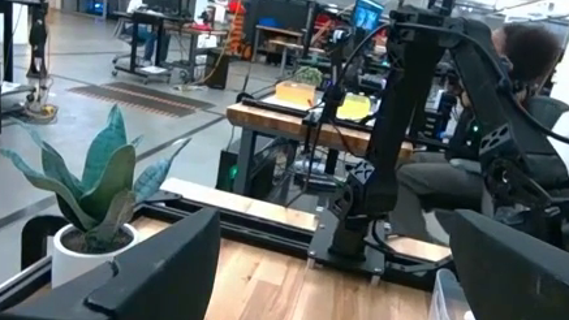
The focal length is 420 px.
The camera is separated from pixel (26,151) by 10 feet.
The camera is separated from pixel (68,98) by 15 feet.
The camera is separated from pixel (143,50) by 18 feet.
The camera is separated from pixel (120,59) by 18 feet.
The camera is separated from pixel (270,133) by 6 feet.
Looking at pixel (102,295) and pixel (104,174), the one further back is pixel (104,174).
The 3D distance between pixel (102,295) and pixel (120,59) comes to 20 feet.
